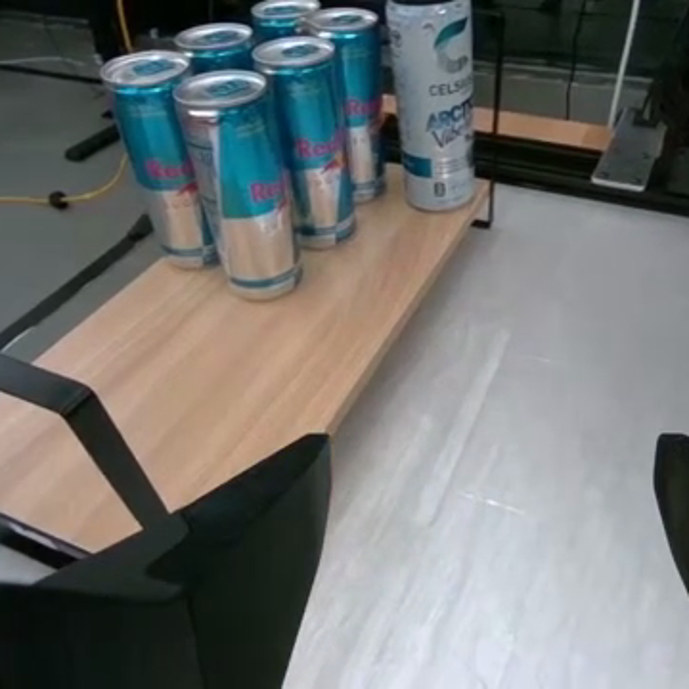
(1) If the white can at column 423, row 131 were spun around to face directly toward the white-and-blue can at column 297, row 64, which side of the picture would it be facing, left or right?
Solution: left
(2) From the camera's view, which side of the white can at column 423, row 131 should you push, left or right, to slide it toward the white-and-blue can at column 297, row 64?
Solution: right
